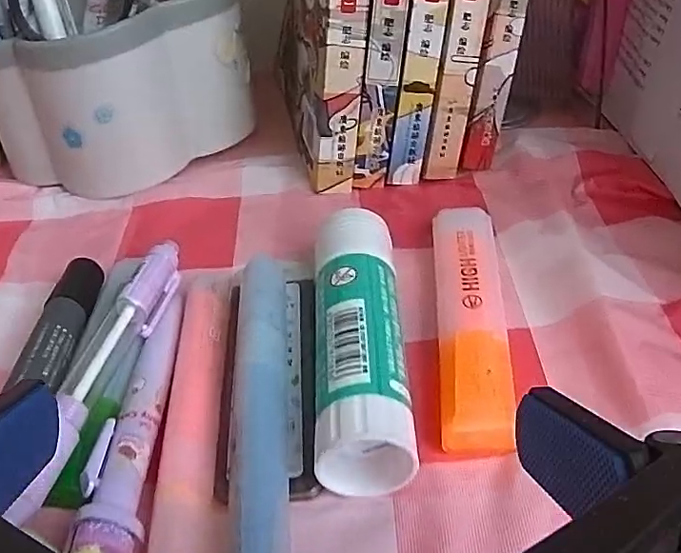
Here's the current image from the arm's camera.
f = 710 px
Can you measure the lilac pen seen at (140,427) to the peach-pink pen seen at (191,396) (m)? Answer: Looks like 0.020 meters.
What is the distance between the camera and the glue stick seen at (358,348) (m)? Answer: Its depth is about 0.213 meters.
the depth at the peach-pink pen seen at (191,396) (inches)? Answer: 8.8 inches or so.
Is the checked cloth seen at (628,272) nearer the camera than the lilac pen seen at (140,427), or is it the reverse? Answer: That would be the lilac pen.
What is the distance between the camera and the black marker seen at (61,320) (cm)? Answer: Roughly 25.3 centimeters.
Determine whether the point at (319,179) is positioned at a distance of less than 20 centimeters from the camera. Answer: No
